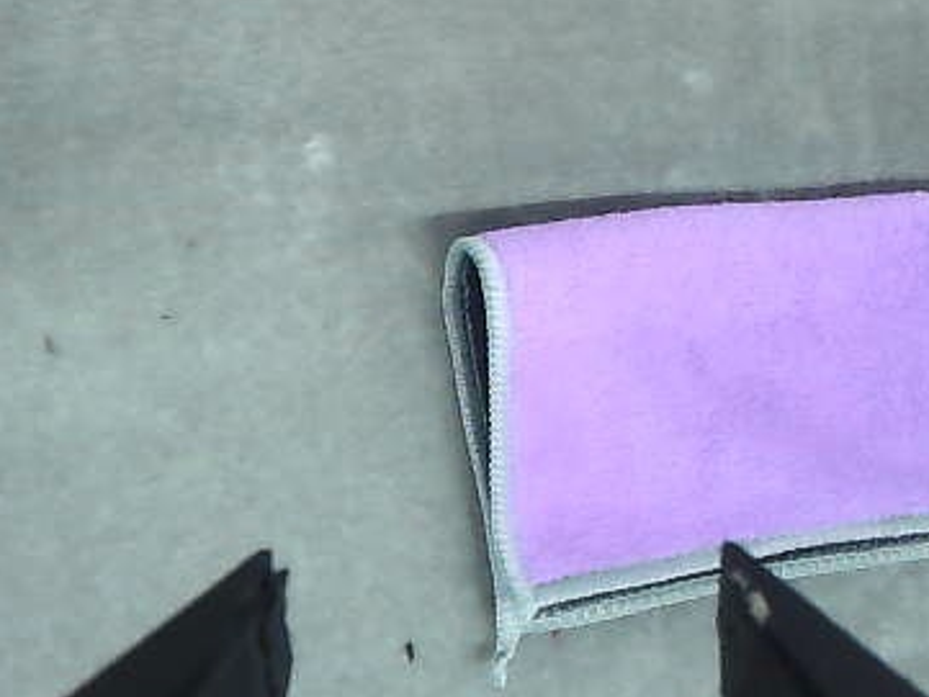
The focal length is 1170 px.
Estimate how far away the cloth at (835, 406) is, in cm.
37.2
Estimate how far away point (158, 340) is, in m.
0.304
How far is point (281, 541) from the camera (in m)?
0.310
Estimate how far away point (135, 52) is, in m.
0.308
